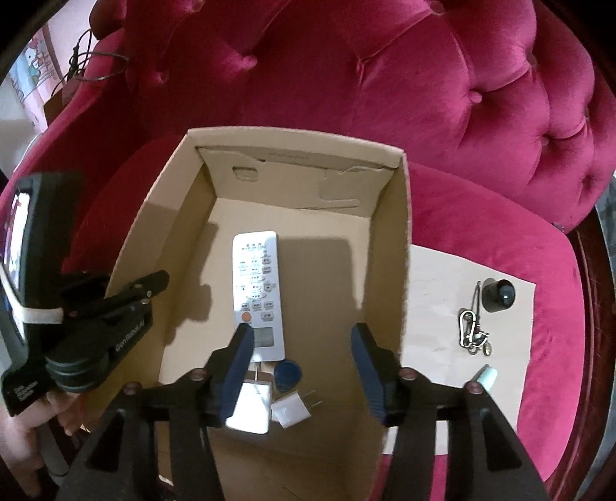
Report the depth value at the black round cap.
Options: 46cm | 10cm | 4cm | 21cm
21cm
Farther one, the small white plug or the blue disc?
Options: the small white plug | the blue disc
the blue disc
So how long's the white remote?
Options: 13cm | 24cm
13cm
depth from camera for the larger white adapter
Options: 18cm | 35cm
18cm
